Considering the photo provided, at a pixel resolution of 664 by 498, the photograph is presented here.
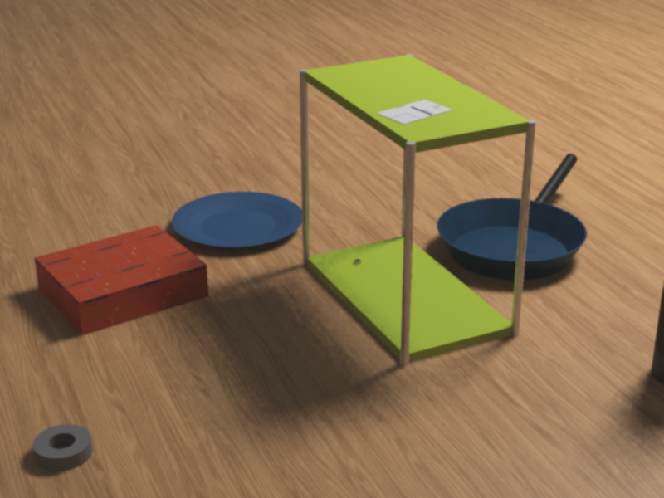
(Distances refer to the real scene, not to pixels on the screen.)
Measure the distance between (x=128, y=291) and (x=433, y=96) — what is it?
517 millimetres

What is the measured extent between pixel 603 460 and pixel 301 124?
0.672 m

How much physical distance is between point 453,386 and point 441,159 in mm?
799

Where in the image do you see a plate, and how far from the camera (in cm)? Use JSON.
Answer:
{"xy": [237, 218], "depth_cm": 197.5}

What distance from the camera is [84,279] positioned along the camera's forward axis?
166.7cm

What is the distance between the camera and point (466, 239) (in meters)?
1.899

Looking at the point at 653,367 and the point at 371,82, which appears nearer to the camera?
the point at 653,367

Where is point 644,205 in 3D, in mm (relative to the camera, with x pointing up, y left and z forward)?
(77, -554, 2029)

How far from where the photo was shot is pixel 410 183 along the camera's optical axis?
4.713ft

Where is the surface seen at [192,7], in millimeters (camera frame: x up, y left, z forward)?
(688, 399, 3265)

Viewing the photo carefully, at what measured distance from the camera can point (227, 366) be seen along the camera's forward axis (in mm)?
1557

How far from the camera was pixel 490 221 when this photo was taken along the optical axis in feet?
6.374

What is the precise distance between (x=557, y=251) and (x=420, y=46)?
118.7 centimetres

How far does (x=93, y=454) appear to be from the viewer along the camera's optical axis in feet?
4.531

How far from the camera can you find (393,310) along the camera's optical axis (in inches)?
65.50

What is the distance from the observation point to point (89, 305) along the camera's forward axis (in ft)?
5.310

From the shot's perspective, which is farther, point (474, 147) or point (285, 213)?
point (474, 147)

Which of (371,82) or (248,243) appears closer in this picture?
(371,82)
